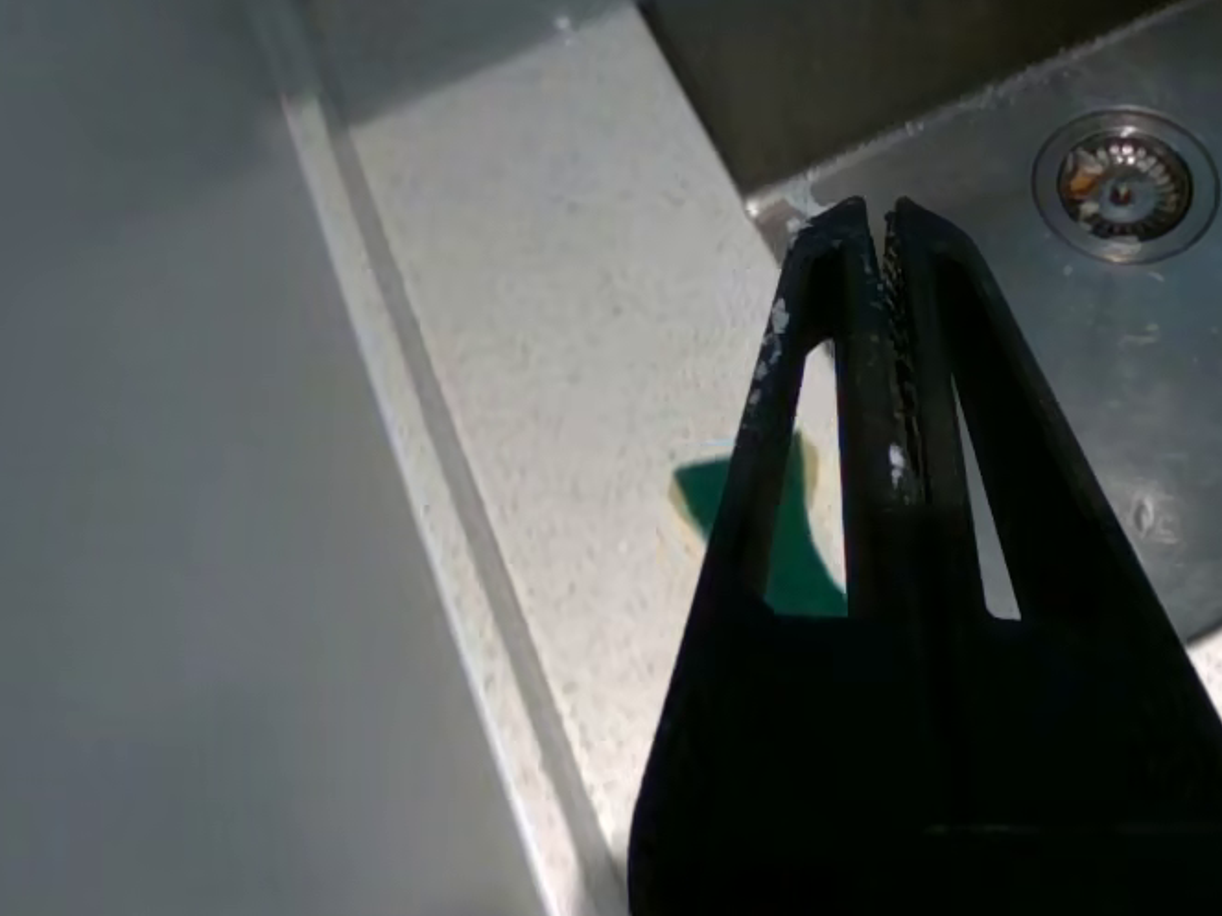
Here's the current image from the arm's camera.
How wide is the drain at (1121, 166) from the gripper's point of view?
About 11.3 centimetres, judging by the image.
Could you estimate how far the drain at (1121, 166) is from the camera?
The camera is 76.9 centimetres from the drain at (1121, 166).
